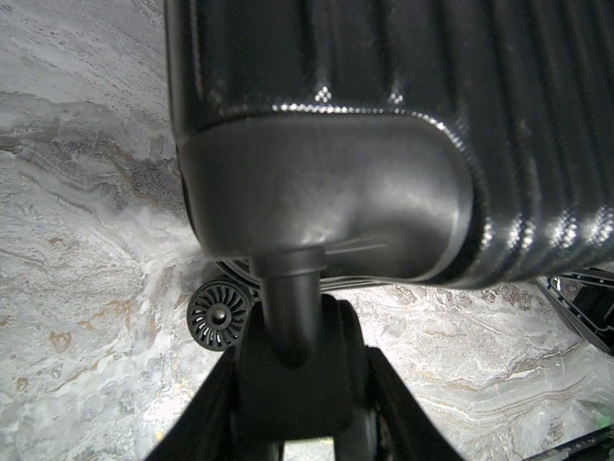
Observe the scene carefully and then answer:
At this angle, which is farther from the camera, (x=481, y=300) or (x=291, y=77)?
(x=481, y=300)

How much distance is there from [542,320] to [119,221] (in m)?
0.551

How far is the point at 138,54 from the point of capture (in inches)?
9.55

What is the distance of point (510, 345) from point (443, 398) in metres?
0.128

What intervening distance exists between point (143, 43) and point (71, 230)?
17.6 cm

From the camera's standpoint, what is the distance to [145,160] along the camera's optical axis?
0.238m

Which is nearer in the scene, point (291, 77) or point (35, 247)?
point (291, 77)

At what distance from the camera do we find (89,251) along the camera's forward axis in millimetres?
219

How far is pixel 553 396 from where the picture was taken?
37.3 centimetres

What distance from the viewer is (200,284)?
0.798 ft

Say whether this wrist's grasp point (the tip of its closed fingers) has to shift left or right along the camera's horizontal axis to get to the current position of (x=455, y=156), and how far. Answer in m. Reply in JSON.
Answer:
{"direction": "right", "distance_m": 0.037}

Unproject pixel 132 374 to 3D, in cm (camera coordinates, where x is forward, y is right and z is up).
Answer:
(22.1, -14.7, -11.3)

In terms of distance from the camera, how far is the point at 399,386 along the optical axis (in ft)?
0.226

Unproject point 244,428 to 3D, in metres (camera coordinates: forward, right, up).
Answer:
(0.067, -0.016, -0.047)

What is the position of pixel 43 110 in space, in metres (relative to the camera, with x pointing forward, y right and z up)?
(0.216, -0.224, 0.095)

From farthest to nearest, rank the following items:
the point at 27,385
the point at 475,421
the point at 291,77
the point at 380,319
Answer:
the point at 475,421 → the point at 380,319 → the point at 27,385 → the point at 291,77

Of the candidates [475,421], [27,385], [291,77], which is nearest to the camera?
[291,77]

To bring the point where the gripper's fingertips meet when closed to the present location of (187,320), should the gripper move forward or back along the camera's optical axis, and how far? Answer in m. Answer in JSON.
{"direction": "forward", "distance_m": 0.119}

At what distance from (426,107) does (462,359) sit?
36.4cm

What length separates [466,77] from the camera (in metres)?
0.064

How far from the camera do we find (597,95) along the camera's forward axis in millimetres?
83

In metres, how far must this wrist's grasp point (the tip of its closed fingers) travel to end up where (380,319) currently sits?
0.223

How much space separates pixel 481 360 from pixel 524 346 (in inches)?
3.29

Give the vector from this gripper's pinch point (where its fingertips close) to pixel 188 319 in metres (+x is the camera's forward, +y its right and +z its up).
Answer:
(0.114, -0.096, -0.019)

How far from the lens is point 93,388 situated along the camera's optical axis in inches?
8.36

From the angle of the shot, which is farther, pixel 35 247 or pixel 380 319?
pixel 380 319
